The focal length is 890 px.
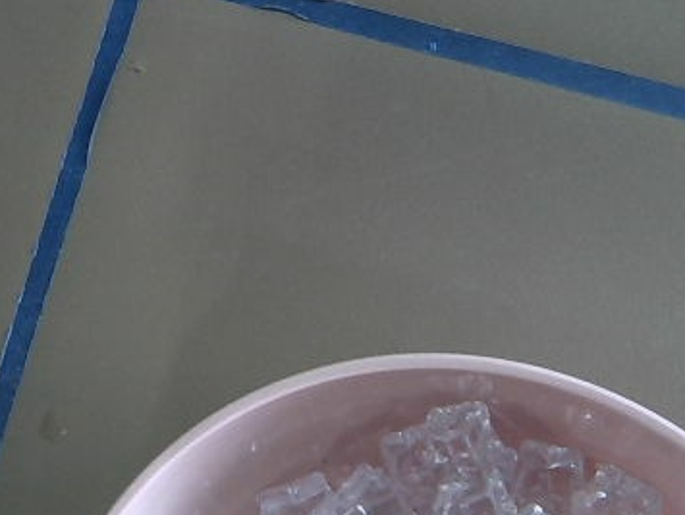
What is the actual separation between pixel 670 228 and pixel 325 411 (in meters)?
0.138

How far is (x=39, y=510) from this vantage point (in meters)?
0.325

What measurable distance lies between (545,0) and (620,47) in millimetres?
30

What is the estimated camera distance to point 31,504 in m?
0.325

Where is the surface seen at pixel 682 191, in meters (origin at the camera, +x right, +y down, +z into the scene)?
(0.113, -0.022, 0.309)

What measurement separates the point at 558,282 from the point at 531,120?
57mm

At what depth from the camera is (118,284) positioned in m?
0.325

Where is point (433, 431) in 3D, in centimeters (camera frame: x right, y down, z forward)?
(2.7, 5.3, 27.3)

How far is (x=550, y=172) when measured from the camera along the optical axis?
31.3 centimetres

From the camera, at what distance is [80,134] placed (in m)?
0.328

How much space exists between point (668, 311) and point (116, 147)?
0.663 ft

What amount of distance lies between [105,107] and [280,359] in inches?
4.51

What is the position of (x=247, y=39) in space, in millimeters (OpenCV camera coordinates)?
(-34, -79, 323)

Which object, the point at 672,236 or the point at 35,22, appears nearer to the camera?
the point at 672,236

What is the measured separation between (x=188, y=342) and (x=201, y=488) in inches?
3.01

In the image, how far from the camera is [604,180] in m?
0.311

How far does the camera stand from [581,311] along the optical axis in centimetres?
31.0

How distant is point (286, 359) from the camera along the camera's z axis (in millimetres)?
318

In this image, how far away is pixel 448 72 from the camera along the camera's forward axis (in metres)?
0.317
